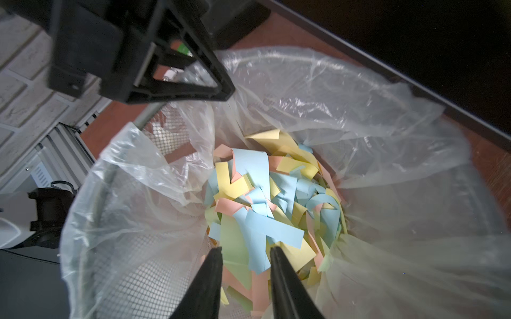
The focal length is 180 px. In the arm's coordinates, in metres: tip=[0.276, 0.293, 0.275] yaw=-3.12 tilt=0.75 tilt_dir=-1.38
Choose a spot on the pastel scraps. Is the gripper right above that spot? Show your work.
Pastel scraps: at (263, 221)
Going straight down, the gripper lands at: (263, 232)
Gap right in the image ≈ -0.001 m
Gap up in the image ≈ 0.012 m
Image right, in the arm's axes = (cos(yaw), sin(yaw)) = (cos(-3.12), sin(-3.12)) = (-1.000, -0.022)
Image up, in the arm's axes = (-sin(yaw), cos(yaw)) = (0.022, -1.000)
Move = gap right × image right + gap up × image up = -0.001 × (-1.000, -0.022) + 0.012 × (0.022, -1.000) = (0.001, -0.012) m
Goal = tip + move = (0.276, 0.293) + (0.001, -0.012) = (0.277, 0.281) m
Distance to move = √(0.001² + (-0.012)²) = 0.012 m
Lined up (within 0.02 m)? 0.012 < 0.02, so yes
